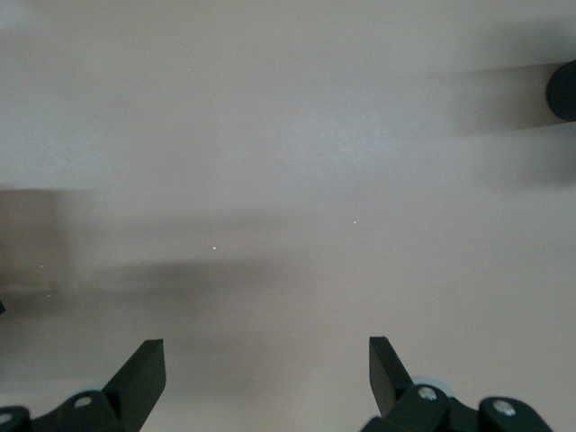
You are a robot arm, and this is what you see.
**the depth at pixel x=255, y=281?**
61.6 centimetres.

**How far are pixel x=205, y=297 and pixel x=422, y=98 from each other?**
50.3 centimetres.

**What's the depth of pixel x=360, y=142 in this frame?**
58.0 centimetres.

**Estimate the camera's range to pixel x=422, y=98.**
56.8 centimetres.

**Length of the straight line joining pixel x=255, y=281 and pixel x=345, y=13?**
46.7 centimetres.

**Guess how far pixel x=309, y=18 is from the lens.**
55.5 centimetres.

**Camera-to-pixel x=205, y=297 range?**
62.3 centimetres.

